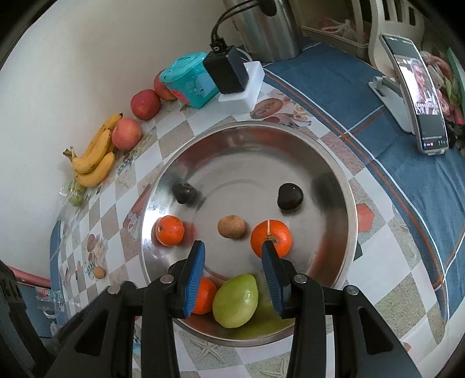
Suppose a haze effect is added that grows stronger toward the top of the picture; which of the green fruit at 236,301 or the small brown fruit at 231,226 looks hazier? Answer: the small brown fruit
Does hugging the left side of the frame give more or less clearance from the blue cloth at 334,84 than hugging the right side? Answer: more
